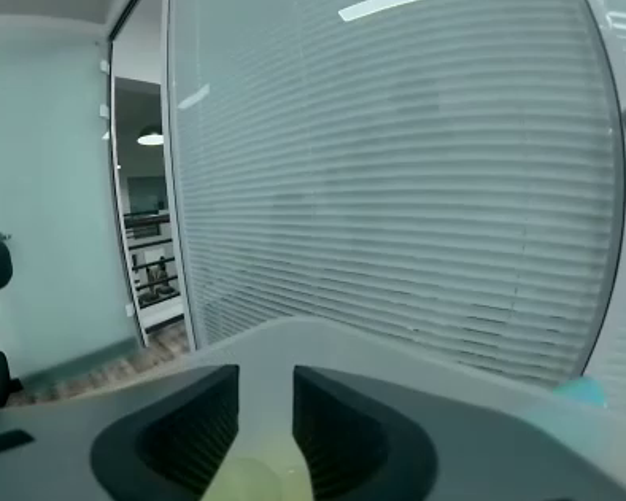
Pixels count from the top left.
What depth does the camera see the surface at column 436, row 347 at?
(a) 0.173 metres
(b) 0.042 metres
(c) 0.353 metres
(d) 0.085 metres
c
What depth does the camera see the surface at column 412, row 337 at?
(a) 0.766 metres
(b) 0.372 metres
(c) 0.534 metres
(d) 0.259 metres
b
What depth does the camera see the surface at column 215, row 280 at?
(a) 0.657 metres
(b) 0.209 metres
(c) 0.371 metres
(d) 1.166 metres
a
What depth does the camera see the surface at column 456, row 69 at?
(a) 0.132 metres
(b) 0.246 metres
b
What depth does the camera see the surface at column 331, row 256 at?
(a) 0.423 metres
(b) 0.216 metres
a
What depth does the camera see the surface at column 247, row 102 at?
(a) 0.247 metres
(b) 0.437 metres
b
